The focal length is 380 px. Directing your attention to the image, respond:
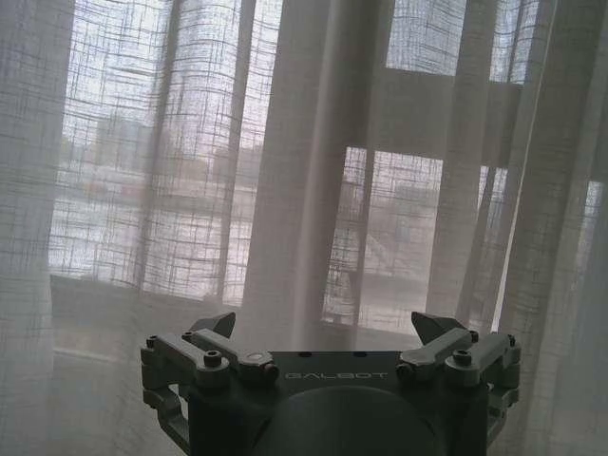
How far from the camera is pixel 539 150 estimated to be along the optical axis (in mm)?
400

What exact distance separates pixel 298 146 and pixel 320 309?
0.671ft

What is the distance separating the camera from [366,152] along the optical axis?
445 mm

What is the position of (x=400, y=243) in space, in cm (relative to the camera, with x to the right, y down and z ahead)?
(12.1, 1.2, 47.8)

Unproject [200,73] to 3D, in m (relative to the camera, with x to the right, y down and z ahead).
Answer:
(-0.115, -0.178, 0.414)

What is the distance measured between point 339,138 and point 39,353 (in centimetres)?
44.4

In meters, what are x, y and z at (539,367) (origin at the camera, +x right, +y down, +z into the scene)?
(0.258, 0.146, 0.411)

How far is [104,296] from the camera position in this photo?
466 mm

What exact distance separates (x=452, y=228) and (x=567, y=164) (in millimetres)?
136

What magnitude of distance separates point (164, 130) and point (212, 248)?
0.148 meters

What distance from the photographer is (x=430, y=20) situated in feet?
1.484

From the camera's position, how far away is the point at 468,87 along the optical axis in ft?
1.461

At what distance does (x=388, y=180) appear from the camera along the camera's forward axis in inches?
18.34

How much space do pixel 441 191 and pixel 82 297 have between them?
0.464 meters

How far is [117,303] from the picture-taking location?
1.526 feet

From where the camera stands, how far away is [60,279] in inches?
17.92

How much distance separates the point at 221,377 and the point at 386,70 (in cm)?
42.0

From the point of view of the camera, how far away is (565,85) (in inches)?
15.69
